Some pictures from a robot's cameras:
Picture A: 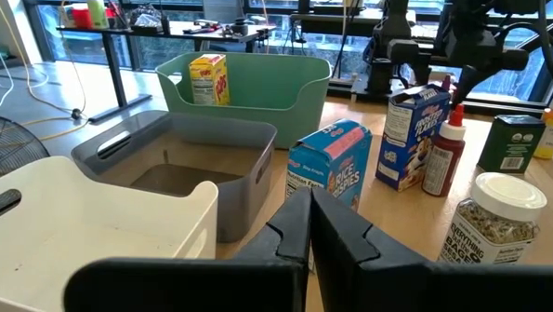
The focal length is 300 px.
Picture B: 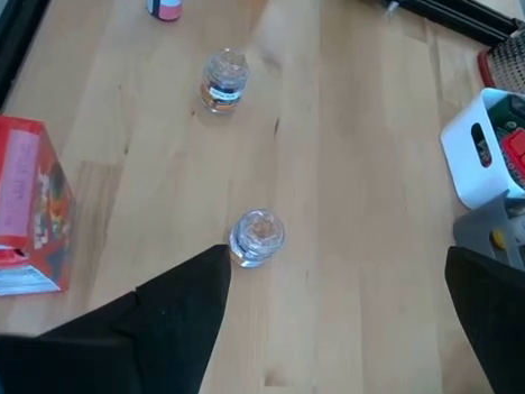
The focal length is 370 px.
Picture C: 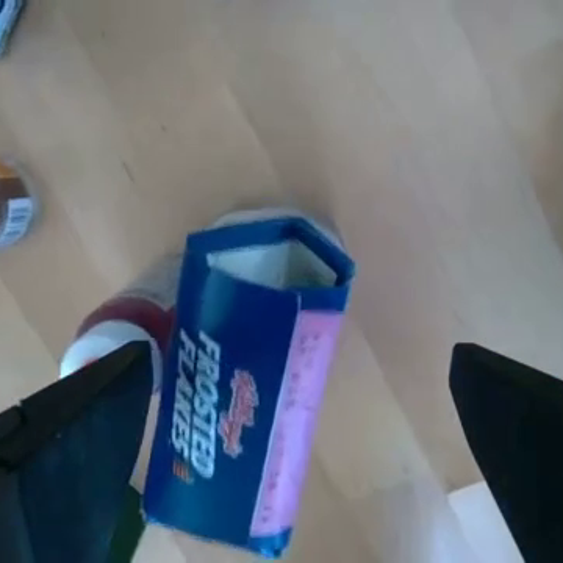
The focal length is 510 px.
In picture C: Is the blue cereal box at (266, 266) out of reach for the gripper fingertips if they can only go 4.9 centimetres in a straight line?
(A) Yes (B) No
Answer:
B
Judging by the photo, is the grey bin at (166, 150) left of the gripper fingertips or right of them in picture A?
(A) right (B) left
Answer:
B
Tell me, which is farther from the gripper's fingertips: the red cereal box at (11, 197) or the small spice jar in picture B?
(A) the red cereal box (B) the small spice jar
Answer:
B
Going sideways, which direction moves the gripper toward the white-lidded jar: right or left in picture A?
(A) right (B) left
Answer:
A
